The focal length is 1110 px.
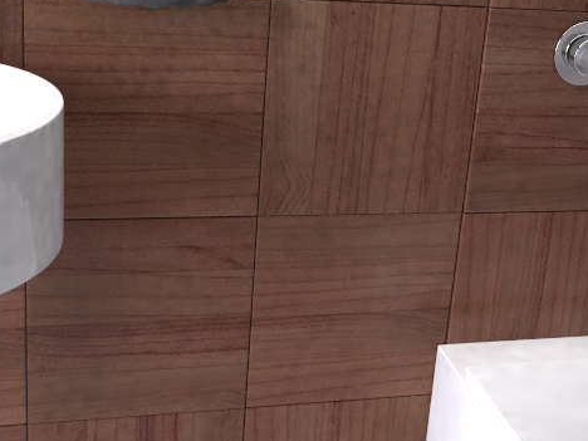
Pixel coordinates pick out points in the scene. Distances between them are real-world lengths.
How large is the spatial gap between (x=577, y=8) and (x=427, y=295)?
0.50 m

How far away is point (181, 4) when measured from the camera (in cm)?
138

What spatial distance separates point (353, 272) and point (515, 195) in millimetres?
275

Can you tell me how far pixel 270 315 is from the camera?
5.53 feet

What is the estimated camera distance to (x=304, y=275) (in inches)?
65.8

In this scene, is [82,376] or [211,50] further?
[82,376]

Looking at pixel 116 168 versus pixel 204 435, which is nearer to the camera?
pixel 116 168

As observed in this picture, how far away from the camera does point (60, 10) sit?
57.2 inches

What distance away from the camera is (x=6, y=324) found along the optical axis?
1604mm

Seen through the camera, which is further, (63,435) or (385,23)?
(63,435)

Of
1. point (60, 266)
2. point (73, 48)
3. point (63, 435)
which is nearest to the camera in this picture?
point (73, 48)

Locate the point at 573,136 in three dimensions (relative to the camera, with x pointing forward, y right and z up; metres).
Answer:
(1.67, 0.43, 0.13)

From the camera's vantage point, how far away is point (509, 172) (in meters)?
1.67

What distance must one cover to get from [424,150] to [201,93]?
1.11 ft

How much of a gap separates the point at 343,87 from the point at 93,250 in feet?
1.36

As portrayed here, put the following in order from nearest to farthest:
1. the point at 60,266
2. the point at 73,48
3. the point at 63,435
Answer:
1. the point at 73,48
2. the point at 60,266
3. the point at 63,435

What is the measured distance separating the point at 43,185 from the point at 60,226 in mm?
91

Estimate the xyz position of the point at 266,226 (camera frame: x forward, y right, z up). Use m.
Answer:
(1.63, -0.04, -0.01)

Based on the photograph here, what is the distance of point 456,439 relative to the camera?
5.54 feet

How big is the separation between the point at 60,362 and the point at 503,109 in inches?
29.0

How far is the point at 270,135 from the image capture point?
158cm

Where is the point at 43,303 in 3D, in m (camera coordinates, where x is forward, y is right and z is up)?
(1.60, -0.35, -0.11)

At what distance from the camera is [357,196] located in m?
1.64
